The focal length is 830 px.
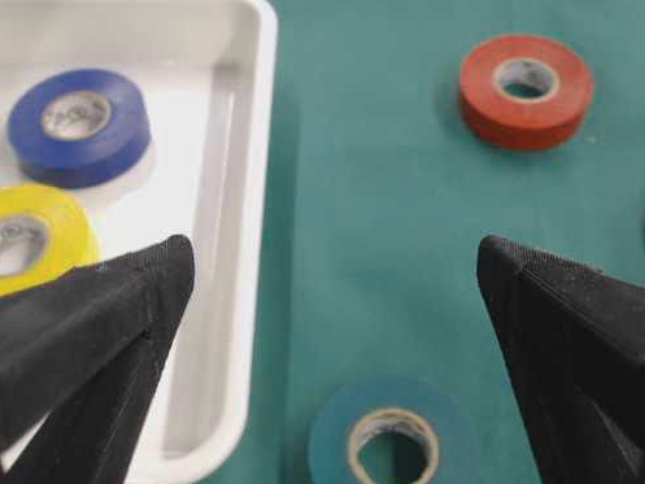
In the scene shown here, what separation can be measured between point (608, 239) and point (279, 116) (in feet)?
0.642

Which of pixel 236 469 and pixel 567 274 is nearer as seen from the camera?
pixel 567 274

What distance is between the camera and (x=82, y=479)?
12.6 centimetres

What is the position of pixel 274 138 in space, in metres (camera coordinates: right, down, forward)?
(-0.028, -0.060, 0.474)

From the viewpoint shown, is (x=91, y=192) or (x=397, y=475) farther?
(x=91, y=192)

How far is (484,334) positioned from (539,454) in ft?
0.884

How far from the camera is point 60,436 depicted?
5.20 inches

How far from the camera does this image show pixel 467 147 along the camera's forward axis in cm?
46.6

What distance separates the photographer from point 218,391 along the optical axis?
0.361 metres

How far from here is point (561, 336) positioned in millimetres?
117

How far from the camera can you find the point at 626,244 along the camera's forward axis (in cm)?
42.5

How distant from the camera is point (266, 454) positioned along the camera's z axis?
14.43 inches

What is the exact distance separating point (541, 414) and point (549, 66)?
0.379 m

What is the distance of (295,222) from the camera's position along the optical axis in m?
0.439

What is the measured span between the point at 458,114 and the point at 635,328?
388 millimetres

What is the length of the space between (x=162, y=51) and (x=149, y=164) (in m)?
0.083

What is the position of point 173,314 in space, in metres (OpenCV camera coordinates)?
(-0.028, 0.014, 0.157)

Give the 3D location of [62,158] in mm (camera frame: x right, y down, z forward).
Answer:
(-138, -44, 437)

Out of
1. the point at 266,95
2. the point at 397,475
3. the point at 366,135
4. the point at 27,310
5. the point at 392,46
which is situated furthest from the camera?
the point at 392,46

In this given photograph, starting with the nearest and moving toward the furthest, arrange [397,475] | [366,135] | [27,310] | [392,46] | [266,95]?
1. [27,310]
2. [397,475]
3. [266,95]
4. [366,135]
5. [392,46]

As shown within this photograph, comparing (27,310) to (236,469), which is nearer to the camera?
(27,310)

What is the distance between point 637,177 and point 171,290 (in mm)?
359

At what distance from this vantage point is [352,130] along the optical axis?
47.5cm
